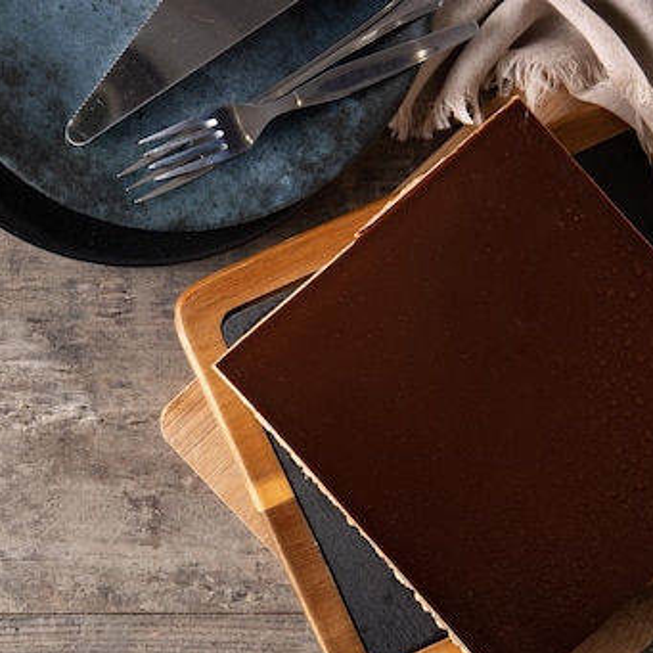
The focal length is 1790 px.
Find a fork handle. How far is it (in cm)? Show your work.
Location: (374, 67)
Opposite edges: (276, 106), (475, 27)
Apparent size = √((475 - 276)² + (106 - 27)²) = 214 px
Actual size ≈ 10.4 cm
Depth = focal length × actual size / apparent size = 1790 × 10.4 / 214 = 87.0 cm
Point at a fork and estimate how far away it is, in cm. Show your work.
Location: (249, 119)
Opposite edges: (119, 177), (475, 23)
Apparent size = √((475 - 119)² + (177 - 23)²) = 388 px
Actual size ≈ 18.8 cm
Depth = focal length × actual size / apparent size = 1790 × 18.8 / 388 = 86.7 cm
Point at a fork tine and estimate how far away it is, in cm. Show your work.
Location: (175, 144)
Opposite edges: (117, 175), (217, 123)
Apparent size = √((217 - 117)² + (175 - 123)²) = 113 px
Actual size ≈ 5.4 cm
Depth = focal length × actual size / apparent size = 1790 × 5.4 / 113 = 85.5 cm
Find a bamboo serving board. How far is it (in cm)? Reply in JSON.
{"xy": [269, 472], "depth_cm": 89.7}
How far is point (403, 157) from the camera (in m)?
0.956
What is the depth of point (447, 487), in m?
0.821
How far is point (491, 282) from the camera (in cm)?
81.9
